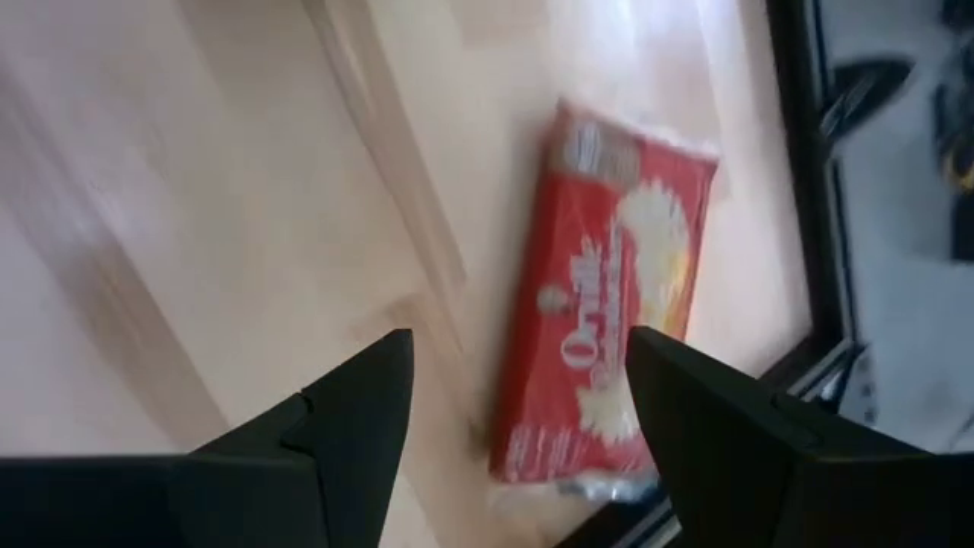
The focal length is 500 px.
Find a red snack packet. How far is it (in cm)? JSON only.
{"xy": [617, 306], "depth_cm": 22.4}
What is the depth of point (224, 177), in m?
0.162
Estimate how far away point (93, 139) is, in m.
0.145
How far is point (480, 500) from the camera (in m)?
0.224
